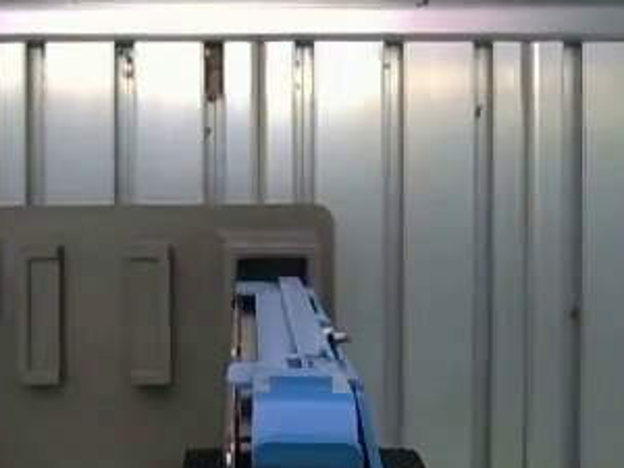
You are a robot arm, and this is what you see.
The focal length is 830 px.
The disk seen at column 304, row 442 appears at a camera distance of 131 millimeters.
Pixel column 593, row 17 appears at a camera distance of 372 millimeters.
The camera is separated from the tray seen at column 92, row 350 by 360 millimeters.
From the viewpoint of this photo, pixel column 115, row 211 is 356 millimeters away.
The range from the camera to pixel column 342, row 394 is 142 millimeters.
